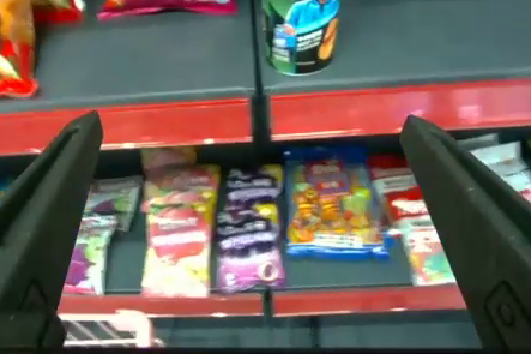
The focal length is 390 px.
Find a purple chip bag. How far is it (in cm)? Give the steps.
Pixel: (251, 269)
Edge pixels: (217, 229), (279, 228)
Apparent span = √((279 - 217)² + (229 - 228)²) = 62 px
True span ≈ 11.3 cm
Depth = focal length · true span / apparent span = 390 · 11.3 / 62 = 71.1 cm
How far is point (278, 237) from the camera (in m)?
0.698
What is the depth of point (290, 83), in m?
0.347
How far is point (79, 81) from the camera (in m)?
0.388
